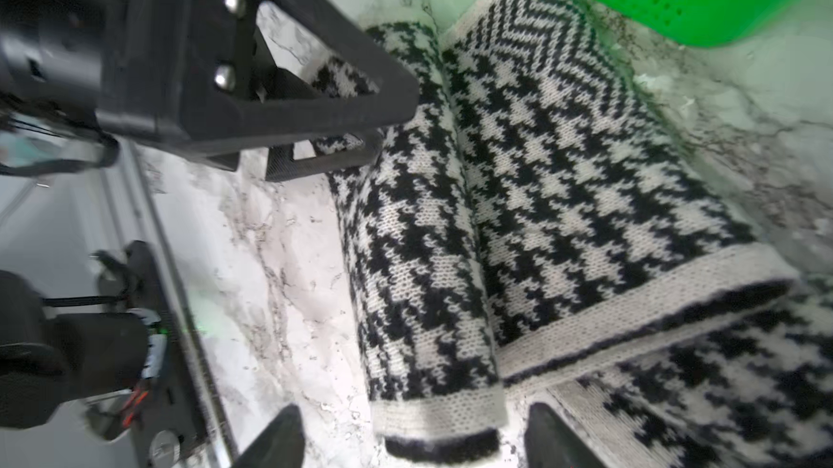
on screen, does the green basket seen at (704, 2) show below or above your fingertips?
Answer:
Above
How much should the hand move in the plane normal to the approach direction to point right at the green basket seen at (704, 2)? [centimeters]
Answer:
Right by 15.2 centimeters, up by 11.9 centimeters
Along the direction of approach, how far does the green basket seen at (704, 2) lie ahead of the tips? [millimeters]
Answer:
Approximately 137 millimeters
